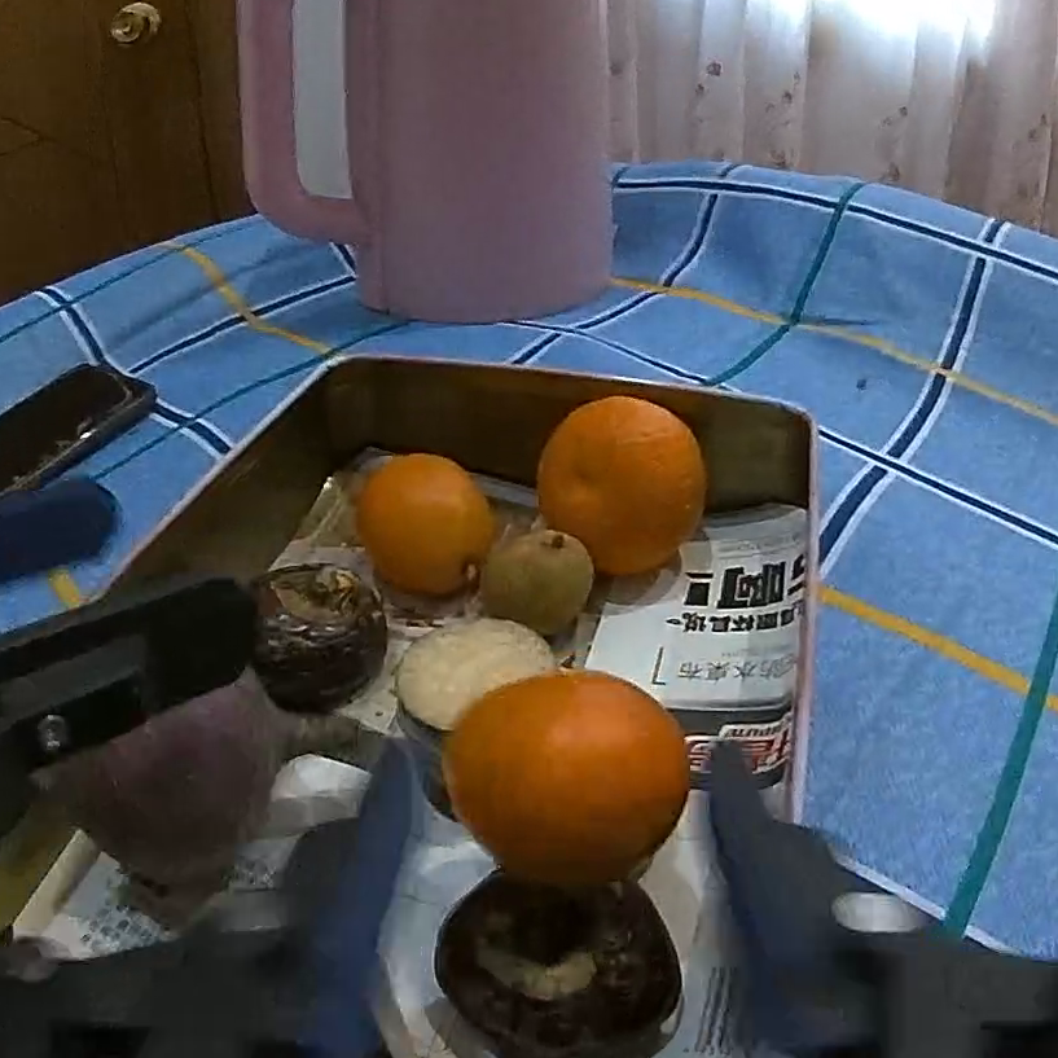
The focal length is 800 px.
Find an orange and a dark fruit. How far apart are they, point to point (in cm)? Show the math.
Orange: pixel (566, 777), depth ≈ 10.4 cm
Dark fruit: pixel (560, 978), depth ≈ 11.5 cm
Difference across the image ≈ 3.8 cm
Depth difference = 11.5 − 10.4 = 1.1 cm
Straight-line distance = √(difference across the image² + depth difference²) = √(3.8² + 1.1²) = 4.0 cm
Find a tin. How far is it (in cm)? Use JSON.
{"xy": [786, 492], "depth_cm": 22.6}
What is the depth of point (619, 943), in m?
0.121
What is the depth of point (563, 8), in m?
0.298
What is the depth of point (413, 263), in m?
0.362
